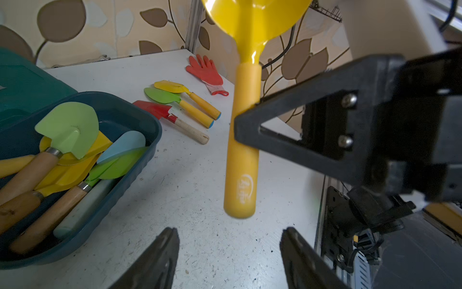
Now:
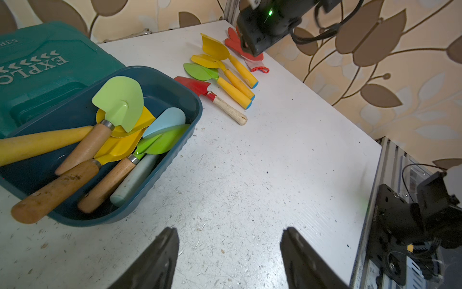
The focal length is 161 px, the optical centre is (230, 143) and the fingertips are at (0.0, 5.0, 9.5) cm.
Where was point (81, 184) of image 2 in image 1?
[16, 220]
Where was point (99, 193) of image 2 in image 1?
[40, 228]
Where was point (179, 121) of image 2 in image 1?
[138, 144]
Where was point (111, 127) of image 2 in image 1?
[58, 154]
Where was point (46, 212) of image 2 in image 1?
out of view
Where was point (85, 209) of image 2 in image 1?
[20, 249]
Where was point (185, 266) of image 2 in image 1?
out of view
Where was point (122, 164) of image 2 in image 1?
[71, 193]
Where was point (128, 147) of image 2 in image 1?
[79, 175]
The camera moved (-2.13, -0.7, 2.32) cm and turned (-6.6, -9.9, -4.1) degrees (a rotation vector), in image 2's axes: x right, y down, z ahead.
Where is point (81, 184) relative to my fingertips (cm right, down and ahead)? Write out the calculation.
In image 1: (16, 220)
Lens distortion: small
With the camera's turn undone = (16, 220) rotated by (6.6, 9.9, 4.1) degrees = (82, 176)
Disparity in y = 176 - 184 = -8 px, too small to triangulate
Estimated depth ≈ 19.0 cm
Right of the camera ≈ -17.6 cm
Down from the camera ≈ 4.5 cm
From the fingertips = (right, down, depth) - fingertips = (-17.6, 4.5, 19.0) - (0.0, 5.0, 9.5) = (-17.6, -0.5, 9.5) cm
If I closed now, would that point be between the fingertips? no
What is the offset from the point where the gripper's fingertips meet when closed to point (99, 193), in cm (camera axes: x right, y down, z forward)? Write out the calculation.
In image 1: (40, 228)
Lens distortion: small
With the camera's turn undone = (40, 228) rotated by (6.6, 9.9, 4.1) degrees = (98, 185)
Disparity in y = 185 - 193 = -8 px, too small to triangulate
Estimated depth ≈ 21.8 cm
Right of the camera ≈ -17.8 cm
Down from the camera ≈ 6.3 cm
From the fingertips = (right, down, depth) - fingertips = (-17.8, 6.3, 21.8) - (0.0, 5.0, 9.5) = (-17.8, 1.3, 12.3) cm
If I closed now, would that point be between the fingertips? no
